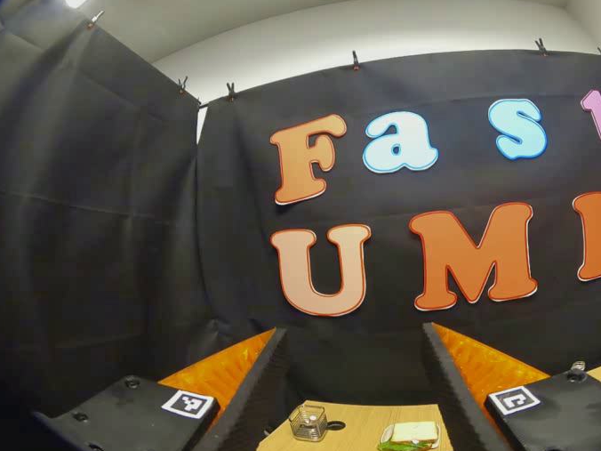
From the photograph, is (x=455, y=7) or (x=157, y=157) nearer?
(x=157, y=157)

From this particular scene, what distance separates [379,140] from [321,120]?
0.238 meters

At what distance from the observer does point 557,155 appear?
565 millimetres

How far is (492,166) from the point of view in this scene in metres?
0.666

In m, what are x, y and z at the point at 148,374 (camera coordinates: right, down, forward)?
(-0.434, 0.464, 0.591)

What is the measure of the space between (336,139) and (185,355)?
3.055 ft

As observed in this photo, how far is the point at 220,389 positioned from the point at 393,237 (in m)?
0.742

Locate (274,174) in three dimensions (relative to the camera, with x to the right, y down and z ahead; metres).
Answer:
(-0.095, -0.198, 0.978)

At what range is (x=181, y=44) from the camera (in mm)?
2253

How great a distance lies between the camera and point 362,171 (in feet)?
2.767

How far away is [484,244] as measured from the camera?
2.144 ft

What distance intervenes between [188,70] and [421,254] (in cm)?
269.8

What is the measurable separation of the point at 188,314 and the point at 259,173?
0.603 meters

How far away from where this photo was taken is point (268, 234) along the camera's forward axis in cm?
95.6

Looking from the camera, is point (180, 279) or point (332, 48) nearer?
point (180, 279)

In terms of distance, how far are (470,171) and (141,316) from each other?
3.408ft

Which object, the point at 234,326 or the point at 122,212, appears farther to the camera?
the point at 234,326

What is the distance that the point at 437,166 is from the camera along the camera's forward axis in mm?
741

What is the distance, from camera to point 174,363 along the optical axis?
693mm

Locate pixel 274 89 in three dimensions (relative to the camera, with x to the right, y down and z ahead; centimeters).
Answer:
(-13.0, -64.1, 106.9)

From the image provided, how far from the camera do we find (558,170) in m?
0.562
